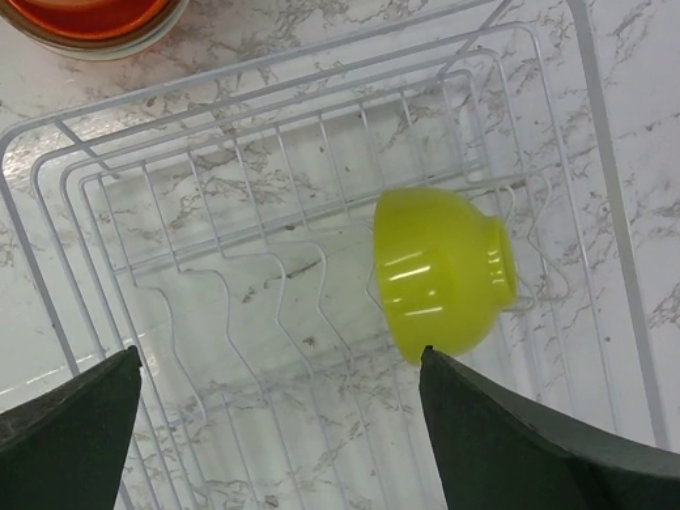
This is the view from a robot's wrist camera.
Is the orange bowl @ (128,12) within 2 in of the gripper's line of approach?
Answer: no
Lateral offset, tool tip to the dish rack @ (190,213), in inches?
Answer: left: 2.5 in
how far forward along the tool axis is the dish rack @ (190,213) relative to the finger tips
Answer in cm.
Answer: 19.4 cm
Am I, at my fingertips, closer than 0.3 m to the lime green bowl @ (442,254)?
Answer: yes
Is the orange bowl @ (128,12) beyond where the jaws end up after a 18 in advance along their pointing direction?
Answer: no
